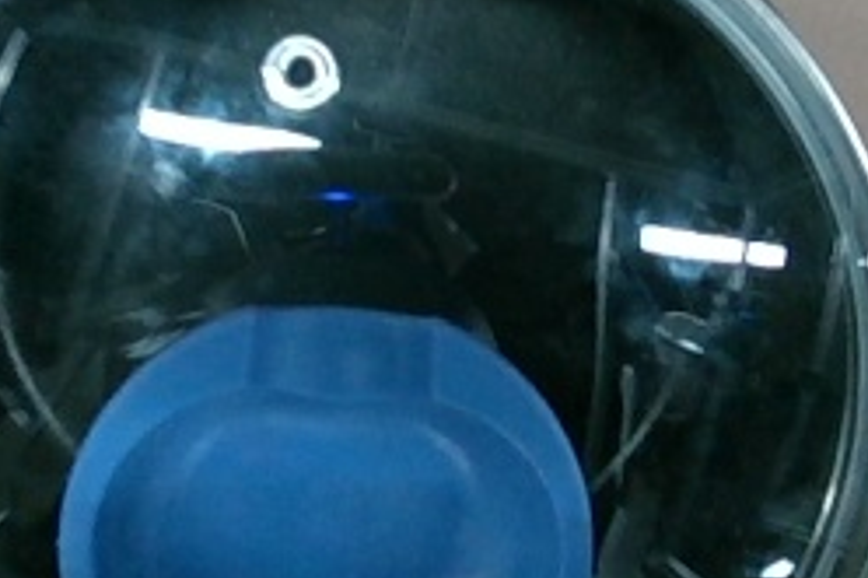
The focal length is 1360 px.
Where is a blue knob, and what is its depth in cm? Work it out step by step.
Location: (327, 537)
Endpoints: (56, 532), (591, 553)
Apparent size = √((591 − 56)² + (553 − 532)²) = 535 px
Actual size ≈ 6.1 cm
Distance = focal length × actual size ÷ apparent size = 1360 × 6.1 ÷ 535 = 15.5 cm
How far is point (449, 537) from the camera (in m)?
0.150
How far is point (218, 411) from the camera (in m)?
0.149
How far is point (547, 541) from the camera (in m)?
0.154
